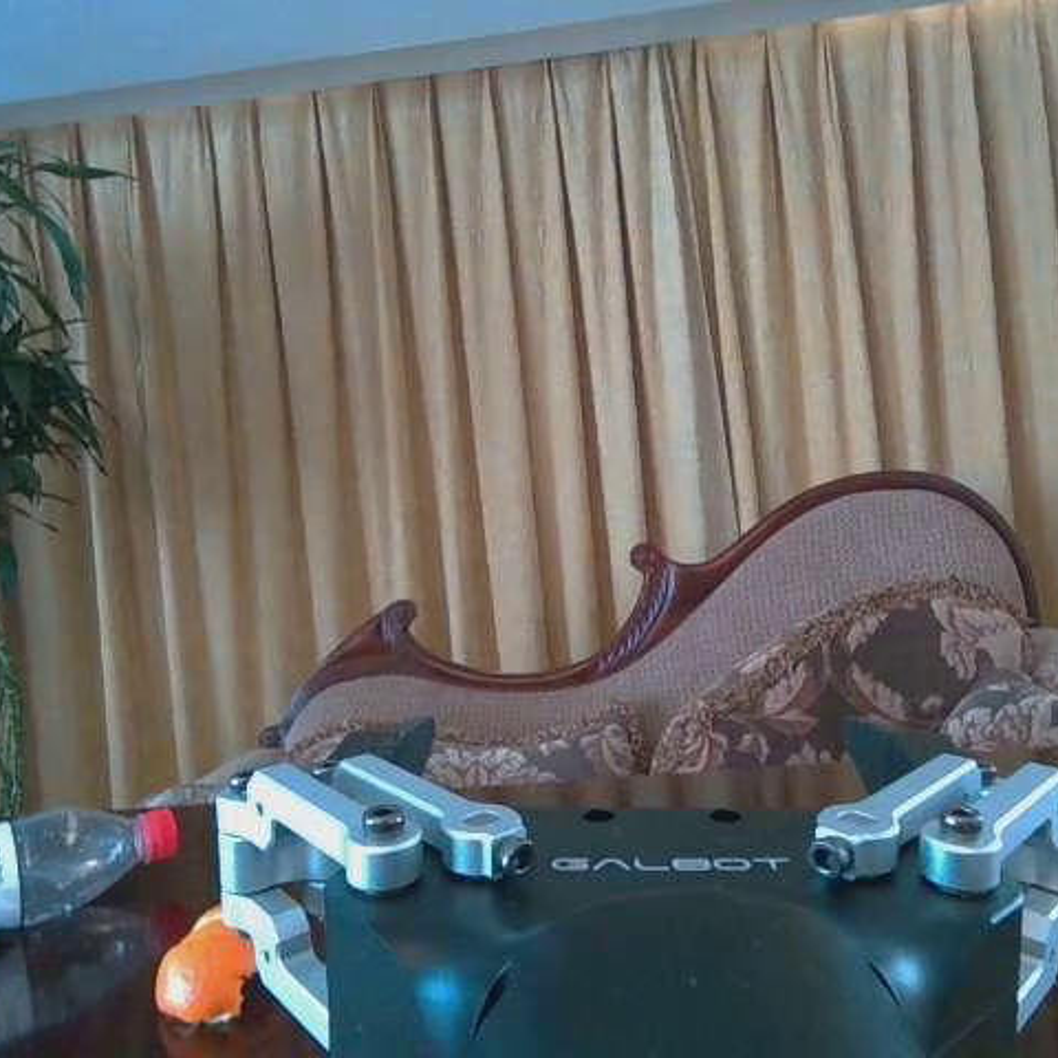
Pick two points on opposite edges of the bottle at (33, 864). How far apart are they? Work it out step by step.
Real span ≈ 6.0 cm
Endpoints: (22, 819), (47, 917)
Apparent span = √((47 − 22)² + (917 − 819)²) = 101 px
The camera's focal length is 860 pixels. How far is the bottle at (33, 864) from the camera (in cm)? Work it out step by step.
Depth = focal length × real span / apparent span = 860 × 6.0 / 101 = 51.1 cm
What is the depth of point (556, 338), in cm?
240.4
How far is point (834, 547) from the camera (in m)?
1.799
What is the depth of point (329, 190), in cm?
245.8
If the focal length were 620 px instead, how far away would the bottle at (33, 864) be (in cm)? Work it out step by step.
Depth = focal length × real span / apparent span = 620 × 6.0 / 101 = 36.8 cm
